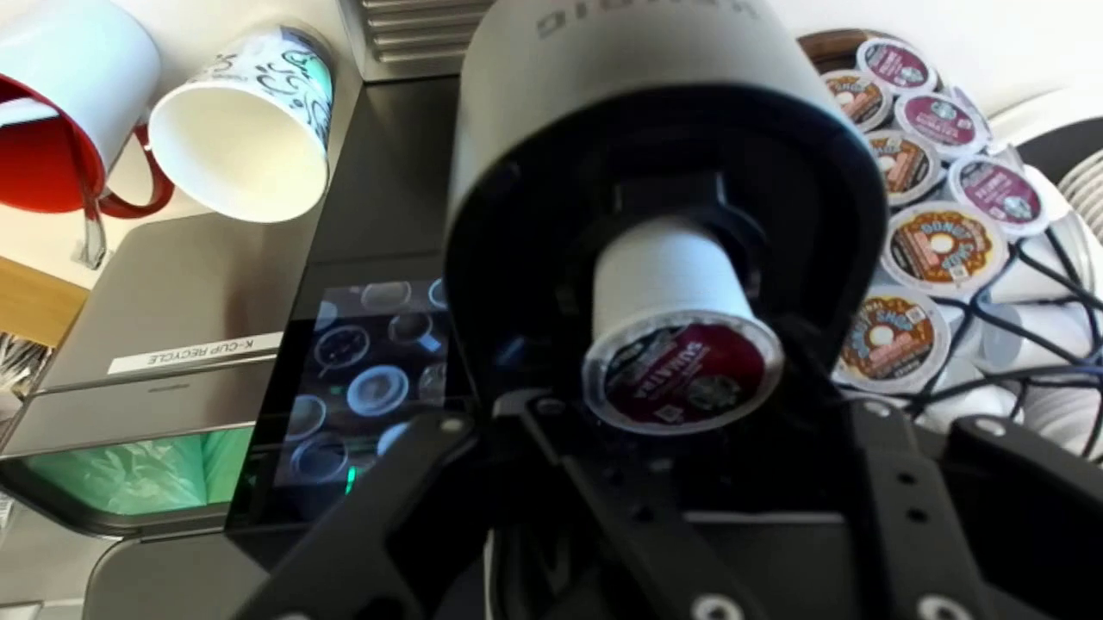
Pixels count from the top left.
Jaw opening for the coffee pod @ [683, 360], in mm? I'd estimate 41 millimetres.
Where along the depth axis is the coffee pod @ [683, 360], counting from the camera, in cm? Looks like 14.2 centimetres.
